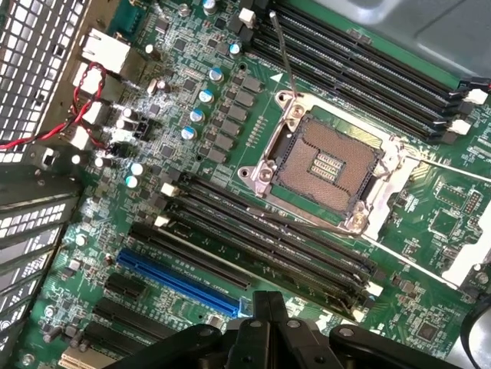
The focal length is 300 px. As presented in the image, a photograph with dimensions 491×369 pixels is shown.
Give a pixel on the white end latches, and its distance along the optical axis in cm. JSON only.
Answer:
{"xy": [372, 289], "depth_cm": 19.4}

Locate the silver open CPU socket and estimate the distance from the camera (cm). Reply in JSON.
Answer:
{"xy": [326, 165], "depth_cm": 20.4}

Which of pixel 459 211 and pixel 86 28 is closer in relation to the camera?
pixel 86 28

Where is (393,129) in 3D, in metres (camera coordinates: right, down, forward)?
(0.100, -0.039, 0.201)

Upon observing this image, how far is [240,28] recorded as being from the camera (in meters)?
0.190

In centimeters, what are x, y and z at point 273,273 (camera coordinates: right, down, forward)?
(1.9, 5.5, 19.6)

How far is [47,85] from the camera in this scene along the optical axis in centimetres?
16.0

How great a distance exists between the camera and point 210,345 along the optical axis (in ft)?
0.305

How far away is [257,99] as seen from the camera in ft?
0.658

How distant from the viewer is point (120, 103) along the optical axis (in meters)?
0.202

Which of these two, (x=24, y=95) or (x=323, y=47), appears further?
(x=323, y=47)

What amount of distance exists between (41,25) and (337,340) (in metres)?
0.182

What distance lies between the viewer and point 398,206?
0.679 feet

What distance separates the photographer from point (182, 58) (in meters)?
0.199

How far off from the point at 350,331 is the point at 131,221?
0.161 m

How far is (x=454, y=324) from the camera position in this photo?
21.4 centimetres

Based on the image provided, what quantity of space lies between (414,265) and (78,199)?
23.9 centimetres

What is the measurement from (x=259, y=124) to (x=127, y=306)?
0.160 meters

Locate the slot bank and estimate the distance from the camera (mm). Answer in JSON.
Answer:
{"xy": [268, 239], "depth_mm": 210}
